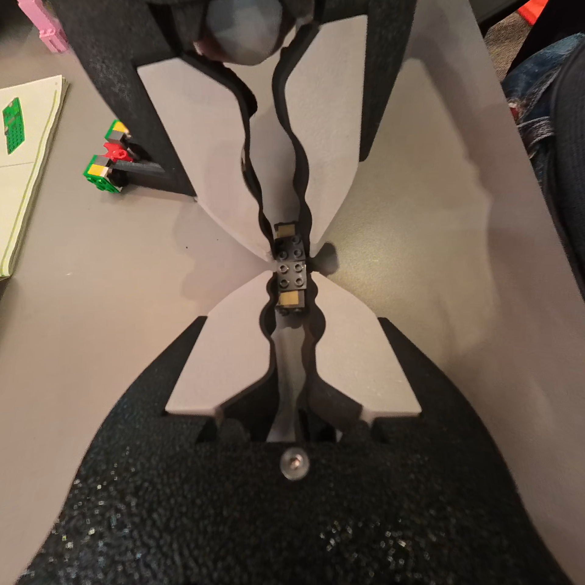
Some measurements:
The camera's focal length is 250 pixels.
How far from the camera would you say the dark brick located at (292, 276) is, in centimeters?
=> 13.4
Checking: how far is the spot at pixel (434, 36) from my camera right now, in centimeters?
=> 20.1
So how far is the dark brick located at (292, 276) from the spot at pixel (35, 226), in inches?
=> 8.3
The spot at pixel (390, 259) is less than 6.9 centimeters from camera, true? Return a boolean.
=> false
